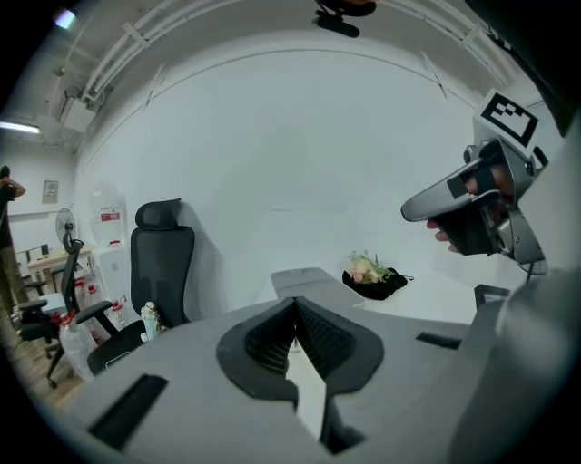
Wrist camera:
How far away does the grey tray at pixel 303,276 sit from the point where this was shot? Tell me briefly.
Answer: Maybe 17.3 inches.
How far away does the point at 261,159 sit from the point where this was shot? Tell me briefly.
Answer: Maybe 23.3 inches.
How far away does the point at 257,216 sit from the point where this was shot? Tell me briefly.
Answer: Maybe 24.3 inches.
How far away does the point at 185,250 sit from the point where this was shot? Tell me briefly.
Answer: Maybe 21.4 inches.
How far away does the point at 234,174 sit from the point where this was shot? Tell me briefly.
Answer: Maybe 23.9 inches.
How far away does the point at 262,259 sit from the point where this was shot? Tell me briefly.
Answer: Maybe 25.1 inches.
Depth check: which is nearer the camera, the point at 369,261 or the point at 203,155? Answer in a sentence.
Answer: It's the point at 369,261.
